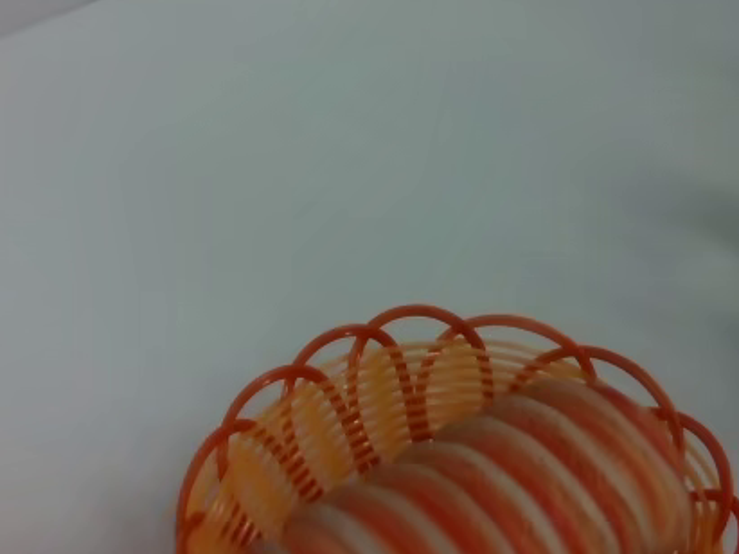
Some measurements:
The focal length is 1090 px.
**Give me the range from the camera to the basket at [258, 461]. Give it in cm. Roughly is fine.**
Roughly 29 cm.

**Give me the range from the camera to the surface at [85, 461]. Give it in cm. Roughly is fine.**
Roughly 32 cm.

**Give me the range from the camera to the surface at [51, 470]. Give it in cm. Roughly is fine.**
Roughly 32 cm.

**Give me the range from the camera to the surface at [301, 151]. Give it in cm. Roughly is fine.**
Roughly 49 cm.

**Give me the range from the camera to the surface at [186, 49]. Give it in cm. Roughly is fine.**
Roughly 54 cm.

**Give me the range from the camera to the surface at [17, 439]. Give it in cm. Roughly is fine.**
Roughly 32 cm.

